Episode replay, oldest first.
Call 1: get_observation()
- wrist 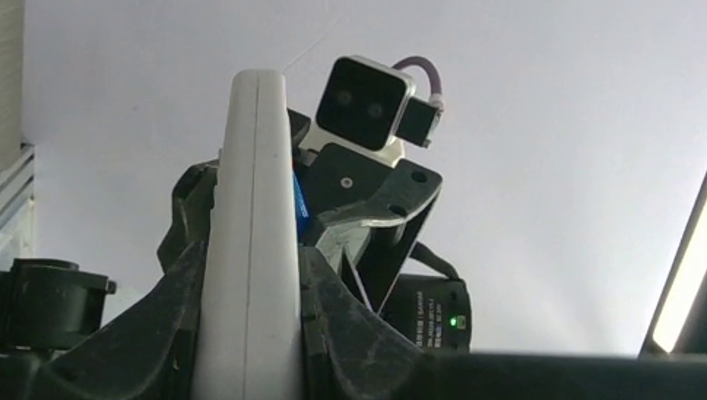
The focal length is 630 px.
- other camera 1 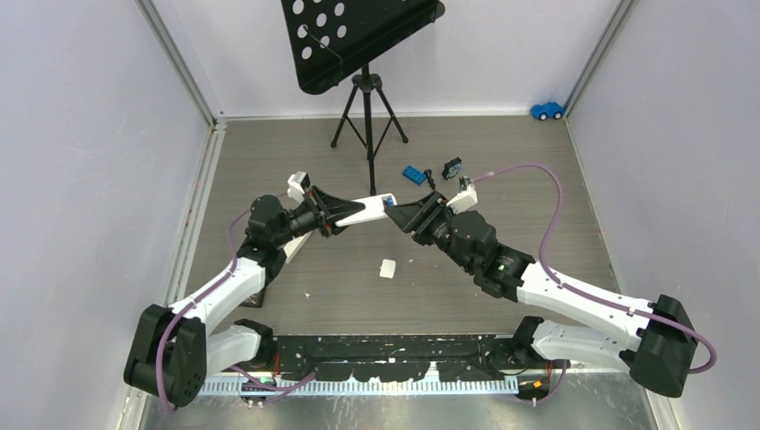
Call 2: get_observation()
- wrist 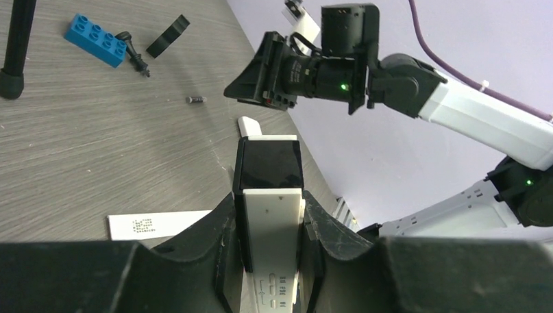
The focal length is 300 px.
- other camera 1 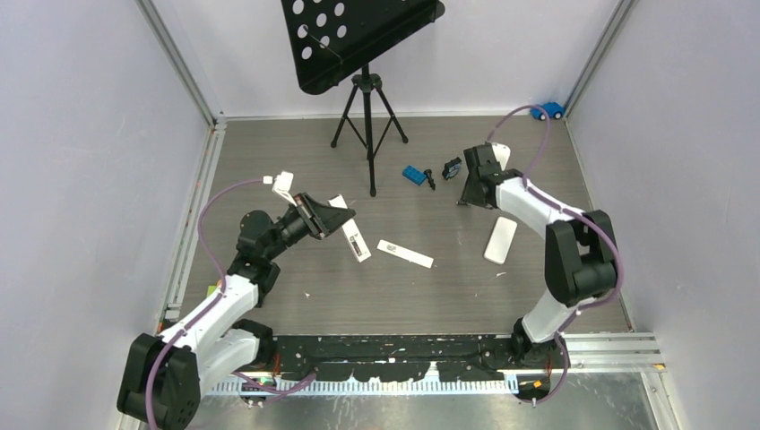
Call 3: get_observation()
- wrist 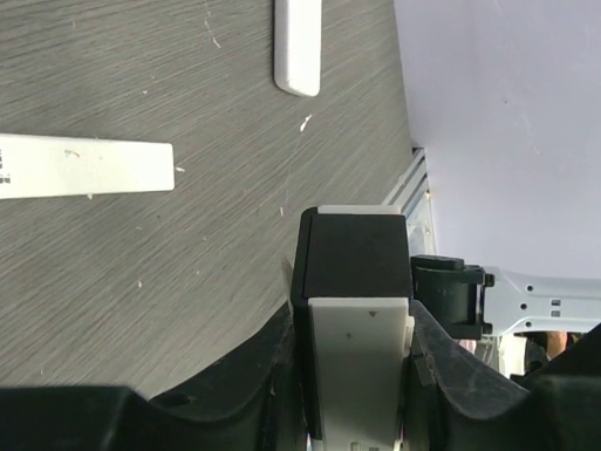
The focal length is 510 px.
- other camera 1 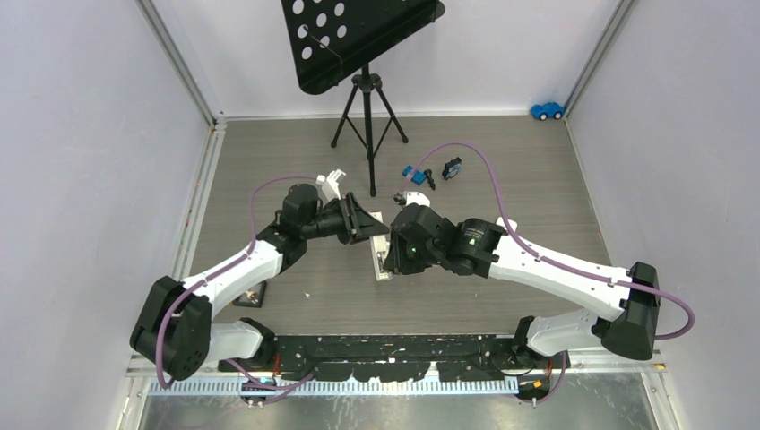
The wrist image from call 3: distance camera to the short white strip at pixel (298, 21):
42.2 cm
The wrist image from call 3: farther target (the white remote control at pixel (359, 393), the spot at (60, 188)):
The spot at (60, 188)
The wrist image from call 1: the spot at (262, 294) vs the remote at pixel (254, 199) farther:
The remote at pixel (254, 199)
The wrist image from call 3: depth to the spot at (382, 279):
10.1 cm
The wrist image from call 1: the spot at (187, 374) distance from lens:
8.9 cm
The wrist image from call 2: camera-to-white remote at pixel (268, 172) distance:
10.5 cm
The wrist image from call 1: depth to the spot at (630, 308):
102.3 cm
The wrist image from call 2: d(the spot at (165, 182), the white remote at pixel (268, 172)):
31.0 cm
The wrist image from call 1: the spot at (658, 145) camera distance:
92.3 cm
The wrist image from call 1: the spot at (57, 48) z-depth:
71.4 cm
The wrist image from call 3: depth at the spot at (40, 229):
25.8 cm
